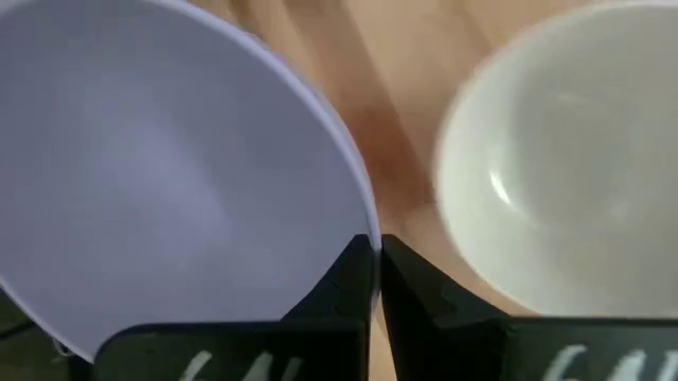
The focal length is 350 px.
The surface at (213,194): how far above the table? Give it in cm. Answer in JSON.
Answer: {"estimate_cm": 15}
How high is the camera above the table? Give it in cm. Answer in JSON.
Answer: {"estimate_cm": 26}
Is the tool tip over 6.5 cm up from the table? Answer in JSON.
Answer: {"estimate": true}
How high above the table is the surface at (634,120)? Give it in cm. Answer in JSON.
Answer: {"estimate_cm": 0}
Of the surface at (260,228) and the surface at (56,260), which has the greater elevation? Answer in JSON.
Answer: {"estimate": "surface at (56,260)"}
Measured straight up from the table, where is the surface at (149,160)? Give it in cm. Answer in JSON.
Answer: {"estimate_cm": 16}
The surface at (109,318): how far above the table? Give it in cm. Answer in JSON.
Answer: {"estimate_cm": 17}
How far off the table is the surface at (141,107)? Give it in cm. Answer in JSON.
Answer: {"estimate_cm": 17}
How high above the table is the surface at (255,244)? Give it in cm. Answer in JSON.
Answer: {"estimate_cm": 15}
